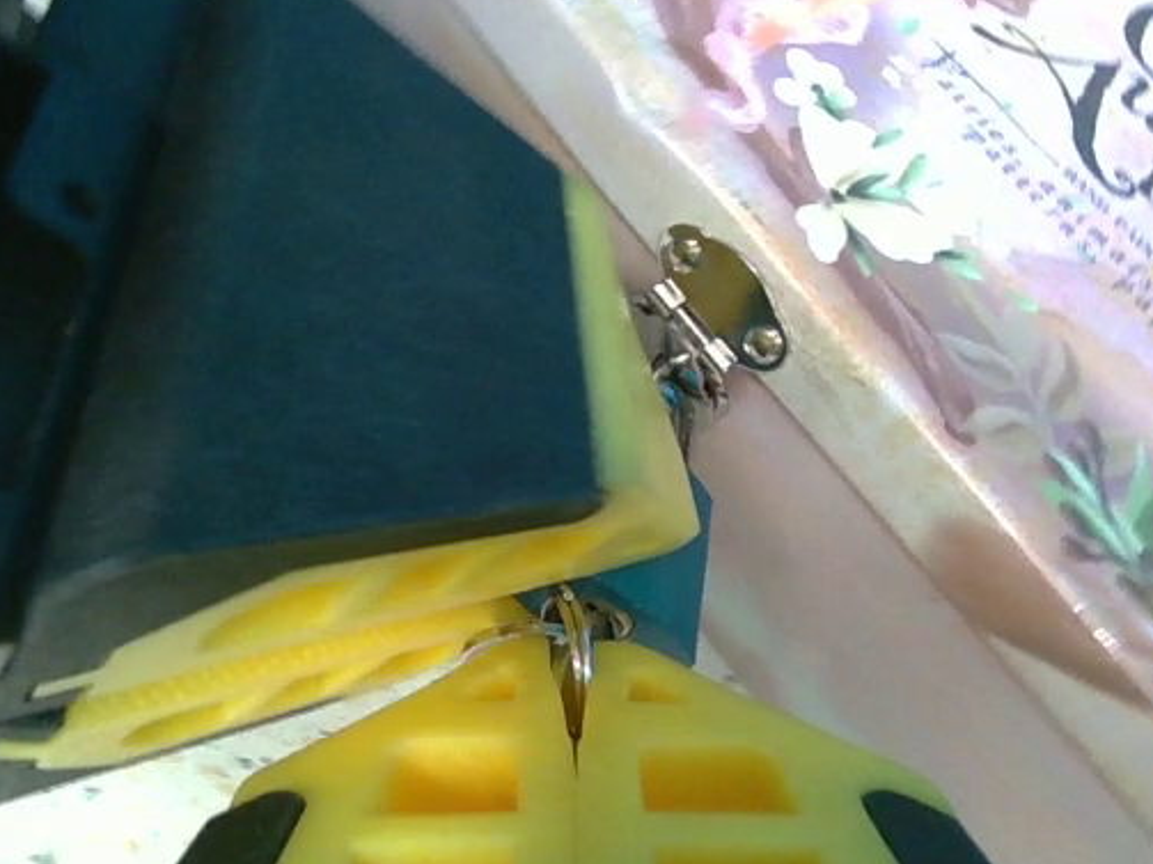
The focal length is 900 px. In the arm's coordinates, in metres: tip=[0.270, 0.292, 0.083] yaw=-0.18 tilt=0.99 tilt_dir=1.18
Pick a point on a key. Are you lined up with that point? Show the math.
Key: pixel (569, 649)
Spot straight below the gripper: (580, 695)
Error right in the picture: about -0.003 m
Error up in the picture: about 0.004 m
Picture right, in the arm's axes = (cos(yaw), sin(yaw)) = (cos(-0.18), sin(-0.18)) = (0.984, -0.179)
Picture up, in the arm's axes = (-sin(yaw), cos(yaw)) = (0.179, 0.984)
Move = error right * picture right + error up * picture up = -0.003 * (0.984, -0.179) + 0.004 * (0.179, 0.984) = (-0.002, 0.004) m
Target = tip + move = (0.270, 0.292) + (-0.002, 0.004) = (0.268, 0.296) m
Distance to move = sqrt((-0.002)^2 + 0.004^2) = 0.004 m
Lined up (within 0.02 m)? 0.004 < 0.02, so yes
